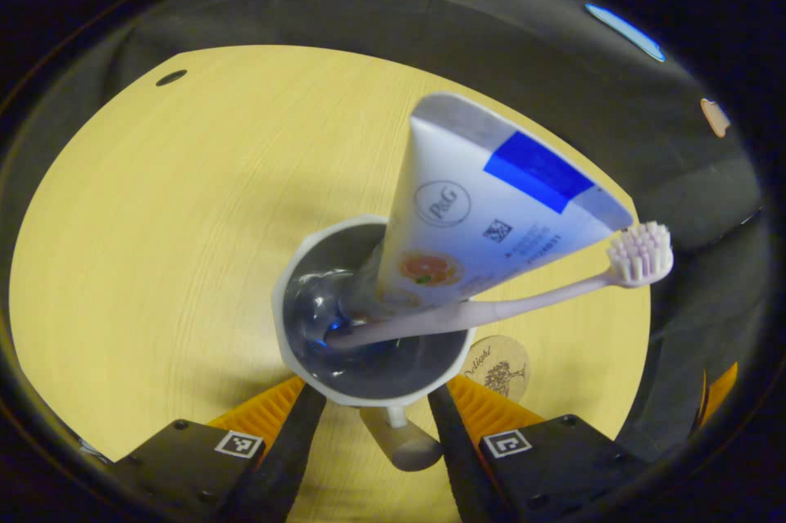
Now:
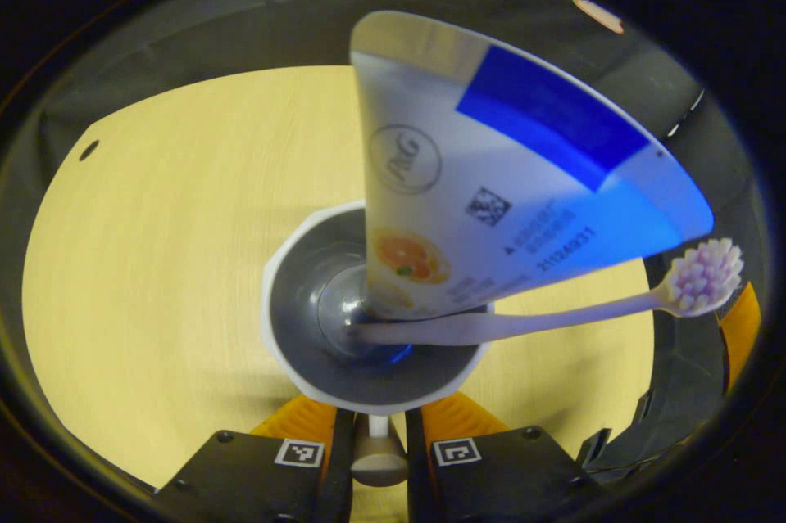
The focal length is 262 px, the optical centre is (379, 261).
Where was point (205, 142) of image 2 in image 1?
[339, 117]
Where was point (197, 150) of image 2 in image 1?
[328, 122]
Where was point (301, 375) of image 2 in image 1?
moved
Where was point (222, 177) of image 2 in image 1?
[361, 169]
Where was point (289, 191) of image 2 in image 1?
hidden
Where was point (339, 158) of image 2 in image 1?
hidden
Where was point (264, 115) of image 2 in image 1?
[408, 114]
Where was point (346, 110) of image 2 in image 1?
hidden
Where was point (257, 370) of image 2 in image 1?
hidden
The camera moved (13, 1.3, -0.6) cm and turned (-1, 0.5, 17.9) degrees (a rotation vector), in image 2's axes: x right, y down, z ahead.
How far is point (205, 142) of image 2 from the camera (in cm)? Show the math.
In image 1: (339, 117)
Lens distortion: too large to triangulate
Depth ≈ 26.3 cm
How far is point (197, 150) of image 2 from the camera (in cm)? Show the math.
In image 1: (328, 122)
Lens distortion: too large to triangulate
Depth ≈ 25.7 cm
